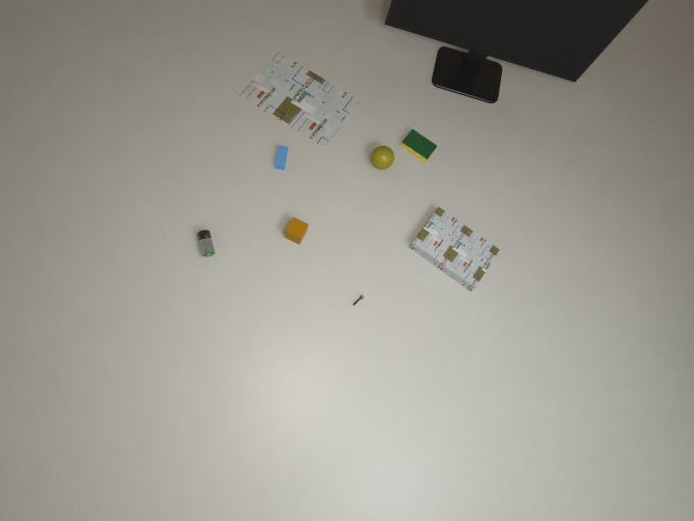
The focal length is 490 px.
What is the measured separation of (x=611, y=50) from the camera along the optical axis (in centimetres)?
175.2

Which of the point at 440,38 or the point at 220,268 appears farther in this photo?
the point at 440,38

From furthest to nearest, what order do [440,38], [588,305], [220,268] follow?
[440,38] → [588,305] → [220,268]

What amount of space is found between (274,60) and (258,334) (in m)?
0.849

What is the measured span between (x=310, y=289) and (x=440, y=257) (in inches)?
14.03

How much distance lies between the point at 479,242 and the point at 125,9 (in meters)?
1.266

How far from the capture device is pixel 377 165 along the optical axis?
137.0 cm

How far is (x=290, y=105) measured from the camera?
1430 mm

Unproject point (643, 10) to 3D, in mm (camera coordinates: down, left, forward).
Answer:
(-917, -1086, 1855)

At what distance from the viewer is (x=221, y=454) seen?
1.069 meters

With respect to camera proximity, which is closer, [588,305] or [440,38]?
[588,305]

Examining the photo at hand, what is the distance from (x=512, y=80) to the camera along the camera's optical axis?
162.1 cm

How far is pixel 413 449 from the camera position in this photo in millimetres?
1152

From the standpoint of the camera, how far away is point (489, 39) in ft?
4.755

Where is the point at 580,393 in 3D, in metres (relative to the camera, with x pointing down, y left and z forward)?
(0.339, -0.594, 1.280)

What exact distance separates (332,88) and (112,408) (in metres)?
1.069

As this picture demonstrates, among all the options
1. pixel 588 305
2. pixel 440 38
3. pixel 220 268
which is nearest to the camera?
pixel 220 268

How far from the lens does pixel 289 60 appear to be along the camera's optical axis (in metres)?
1.488

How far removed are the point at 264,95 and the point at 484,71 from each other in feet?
2.359

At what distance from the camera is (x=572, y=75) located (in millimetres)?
1505

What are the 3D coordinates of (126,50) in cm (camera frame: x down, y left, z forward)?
(-62.2, 65.3, 139.6)

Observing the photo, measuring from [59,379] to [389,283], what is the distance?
822 millimetres

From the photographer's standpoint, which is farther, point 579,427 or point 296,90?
point 296,90
